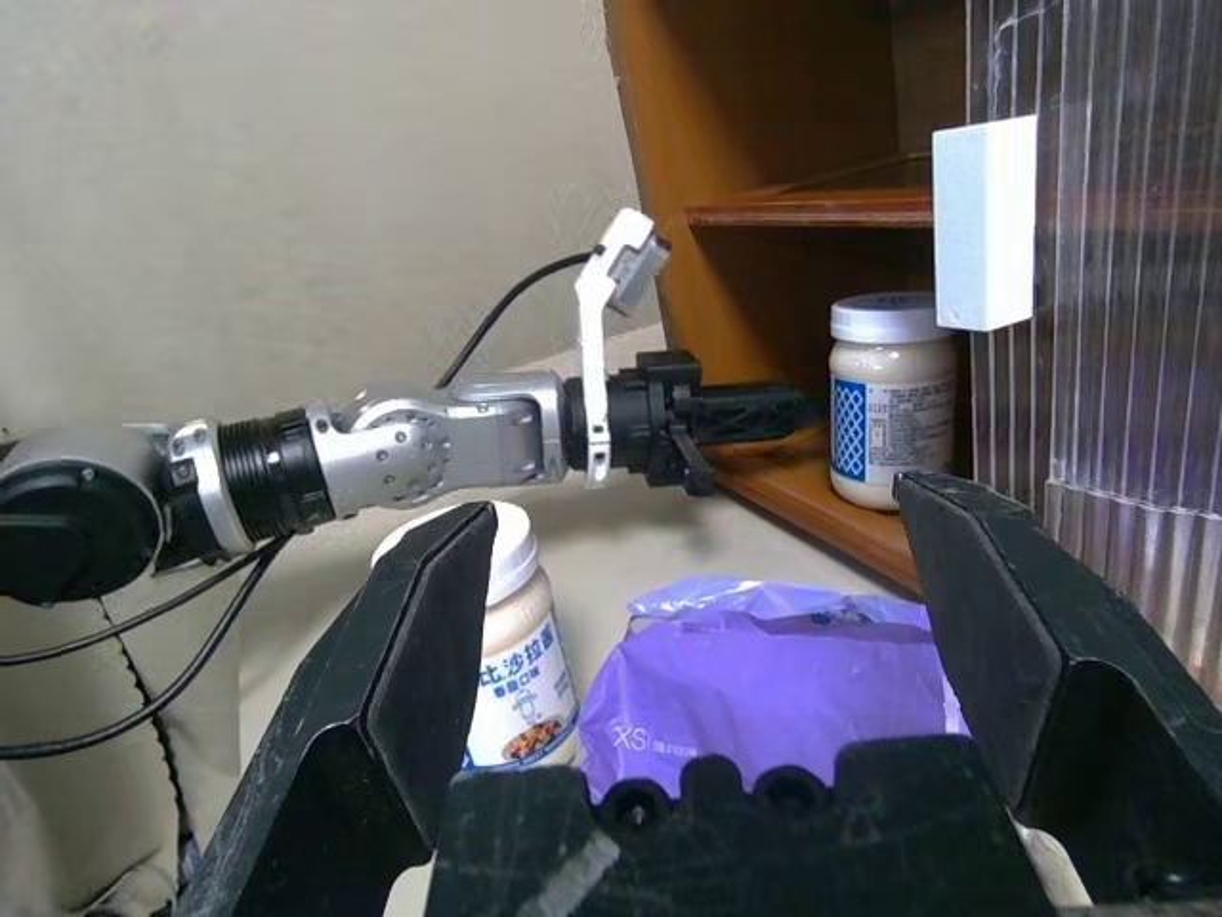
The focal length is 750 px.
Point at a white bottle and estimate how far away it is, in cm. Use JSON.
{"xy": [892, 358], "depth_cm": 32.7}
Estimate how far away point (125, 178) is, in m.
0.828
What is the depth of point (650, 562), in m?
0.377
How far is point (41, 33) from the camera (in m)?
0.768
